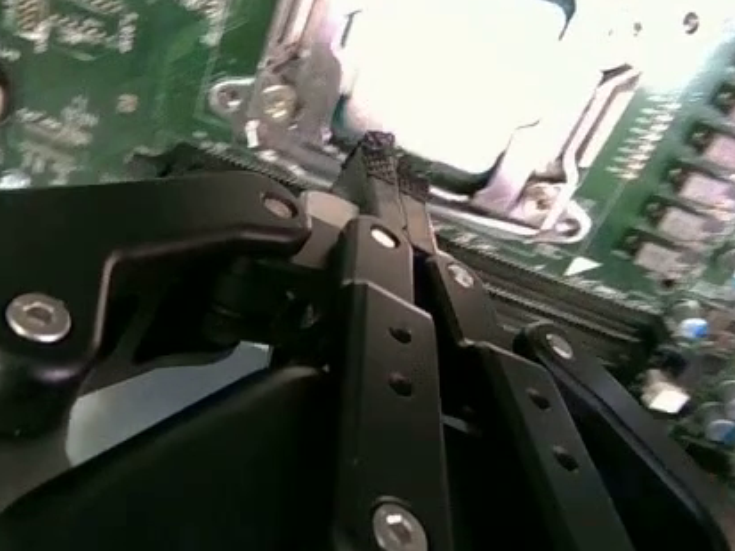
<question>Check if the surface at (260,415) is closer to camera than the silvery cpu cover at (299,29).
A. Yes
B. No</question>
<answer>A.</answer>
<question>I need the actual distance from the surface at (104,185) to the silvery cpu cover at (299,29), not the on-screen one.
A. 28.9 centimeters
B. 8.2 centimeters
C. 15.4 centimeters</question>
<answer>B.</answer>
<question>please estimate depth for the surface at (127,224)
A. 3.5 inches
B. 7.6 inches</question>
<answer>A.</answer>
